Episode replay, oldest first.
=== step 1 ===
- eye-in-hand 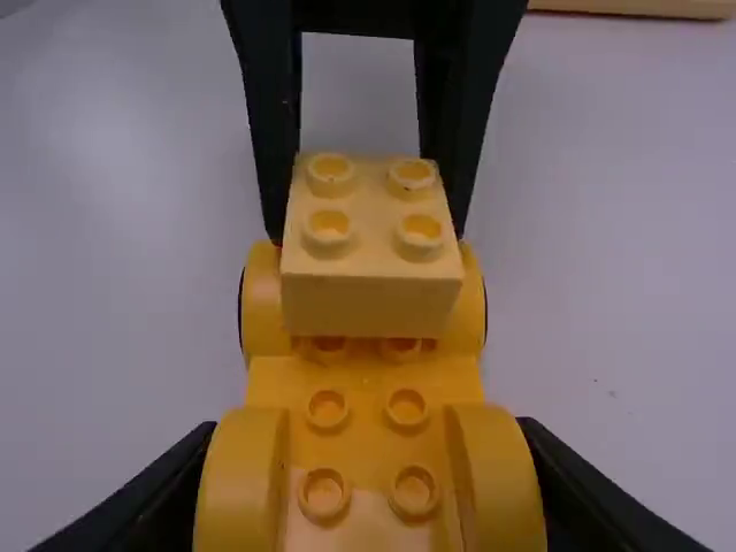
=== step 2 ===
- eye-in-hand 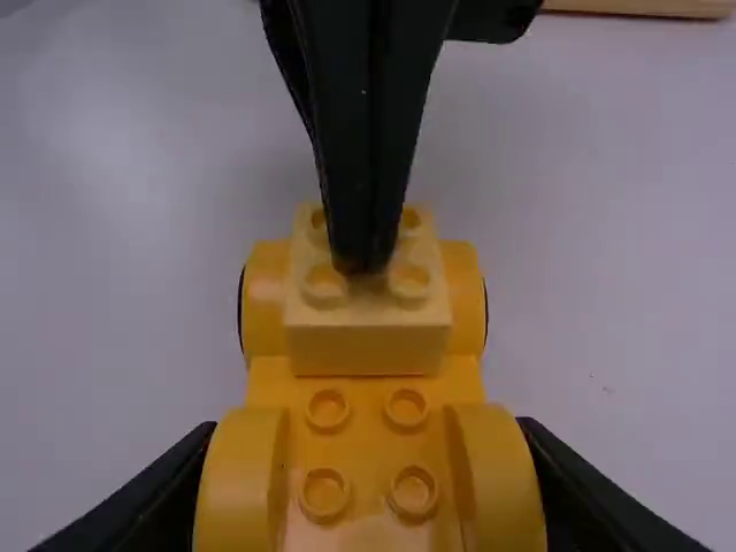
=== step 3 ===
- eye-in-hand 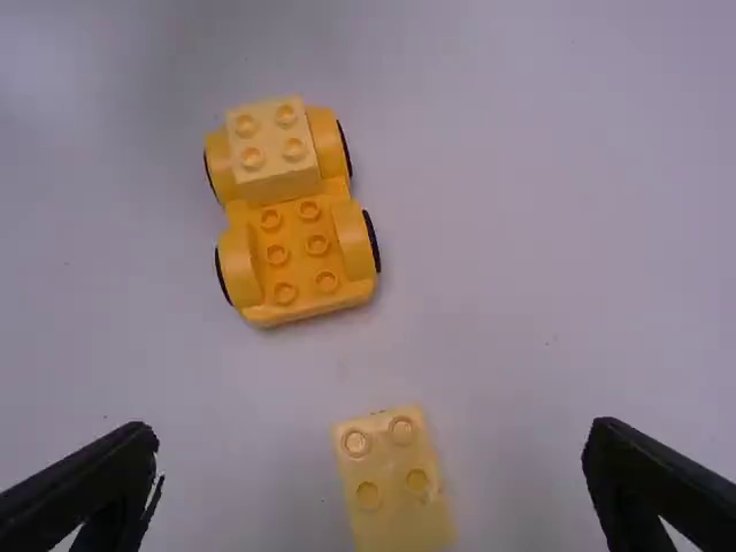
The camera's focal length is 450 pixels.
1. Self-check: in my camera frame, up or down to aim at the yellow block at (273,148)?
up
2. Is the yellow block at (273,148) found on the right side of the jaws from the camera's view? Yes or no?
no
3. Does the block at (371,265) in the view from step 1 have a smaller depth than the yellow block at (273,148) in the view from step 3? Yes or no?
yes
